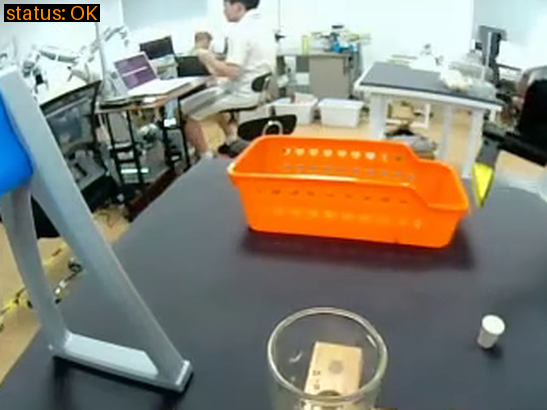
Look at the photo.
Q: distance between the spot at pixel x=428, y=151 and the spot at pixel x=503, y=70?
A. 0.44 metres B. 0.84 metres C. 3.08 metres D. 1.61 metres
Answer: C. 3.08 metres
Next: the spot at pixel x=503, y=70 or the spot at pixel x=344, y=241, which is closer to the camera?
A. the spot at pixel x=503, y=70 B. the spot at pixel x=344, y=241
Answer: B. the spot at pixel x=344, y=241
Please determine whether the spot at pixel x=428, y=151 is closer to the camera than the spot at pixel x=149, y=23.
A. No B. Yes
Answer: B. Yes
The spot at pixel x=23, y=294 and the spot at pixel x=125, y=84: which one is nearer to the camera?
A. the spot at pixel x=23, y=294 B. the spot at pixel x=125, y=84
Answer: A. the spot at pixel x=23, y=294
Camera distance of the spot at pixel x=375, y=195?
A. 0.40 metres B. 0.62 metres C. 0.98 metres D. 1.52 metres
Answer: A. 0.40 metres
